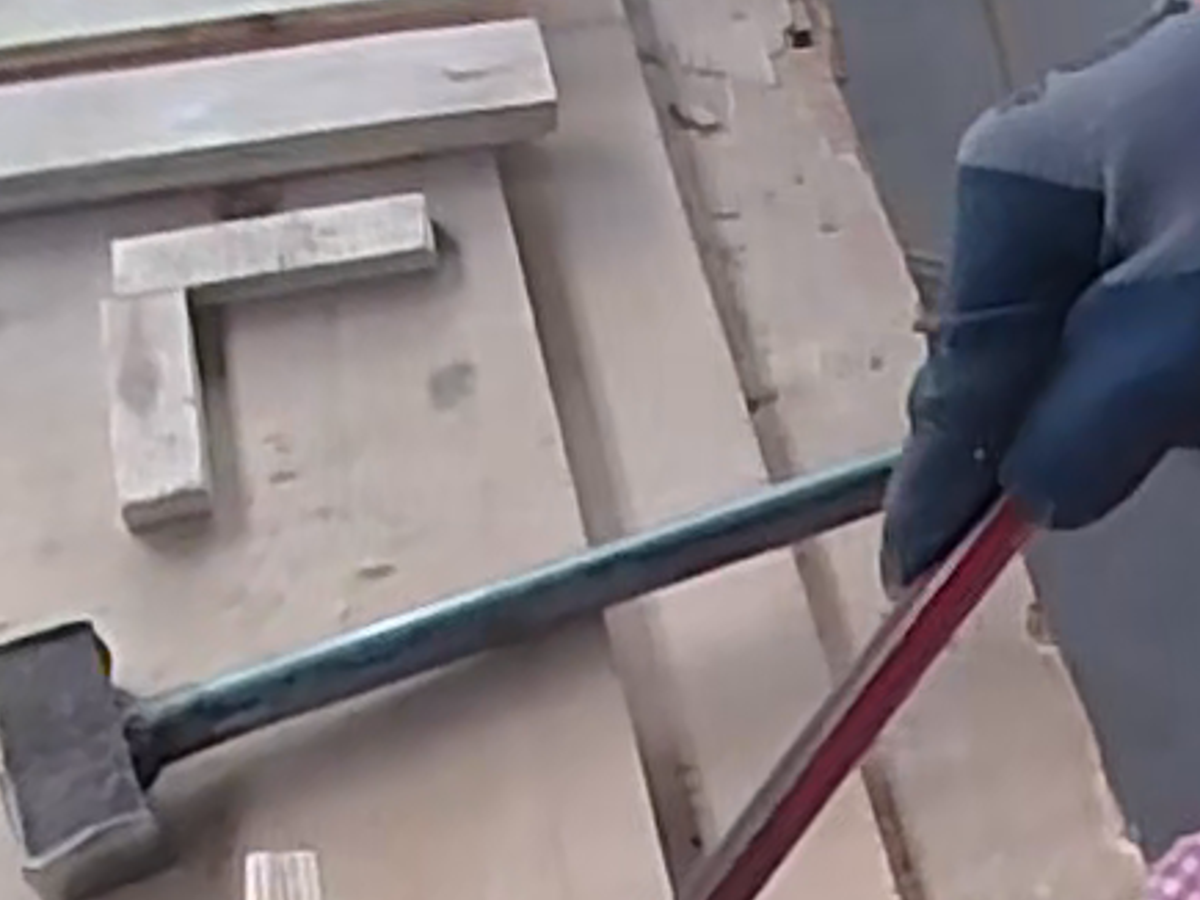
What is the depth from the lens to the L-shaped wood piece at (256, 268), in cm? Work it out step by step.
Edge pixels: (208, 223), (208, 522)
Actual size across the view ≈ 10.8 cm
Apparent size = 522 - 223 = 299 px
Focal length ≈ 1890 px
Distance = focal length · actual size / apparent size = 1890 · 10.8 / 299 = 68.3 cm
